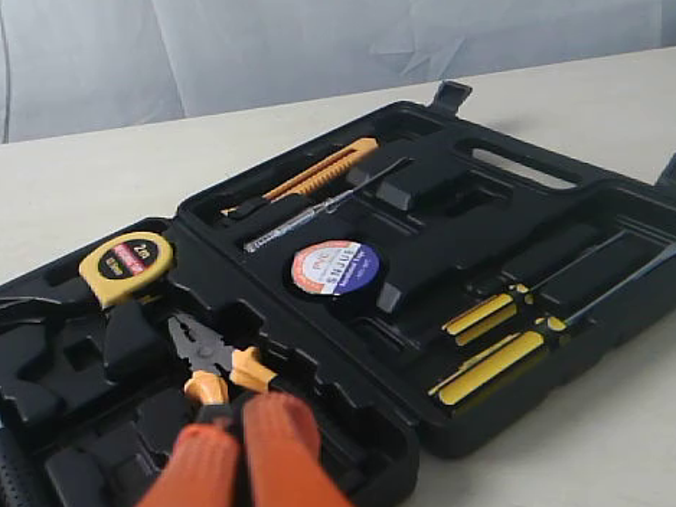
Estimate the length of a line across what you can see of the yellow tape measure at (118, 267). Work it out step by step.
Physical span: about 5.6 cm
Endpoints: (89, 286), (165, 239)
Span in the image = sqrt((165 - 89)^2 + (286 - 239)^2) = 89 px
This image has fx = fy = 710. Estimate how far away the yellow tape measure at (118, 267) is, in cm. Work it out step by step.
Depth = focal length * physical span / span in the image = 710 * 5.6 / 89 = 44.7 cm
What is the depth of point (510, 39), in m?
0.69
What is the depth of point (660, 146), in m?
0.50
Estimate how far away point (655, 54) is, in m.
0.61
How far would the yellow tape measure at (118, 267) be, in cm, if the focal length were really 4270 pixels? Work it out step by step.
Depth = focal length * physical span / span in the image = 4270 * 5.6 / 89 = 268.7 cm
